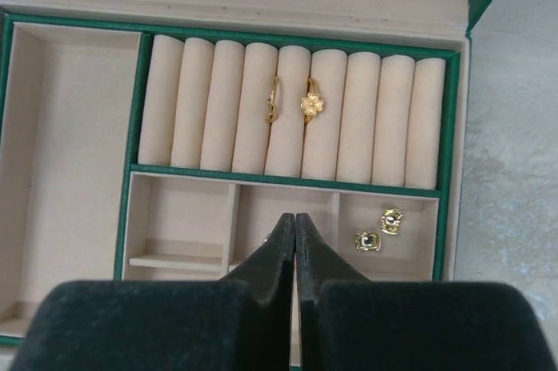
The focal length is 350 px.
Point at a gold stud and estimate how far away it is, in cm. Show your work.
Position in the image: (368, 243)
Edges: (355, 241), (380, 241)
Apparent size = 380 - 355 = 25 px
Real size ~ 1.3 cm
Depth = focal length * real size / apparent size = 350 * 1.3 / 25 = 18.2 cm
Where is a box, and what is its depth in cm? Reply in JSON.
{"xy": [90, 215], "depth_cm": 17.7}
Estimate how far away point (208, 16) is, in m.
0.162
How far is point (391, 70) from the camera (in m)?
0.163
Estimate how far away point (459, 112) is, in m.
0.158
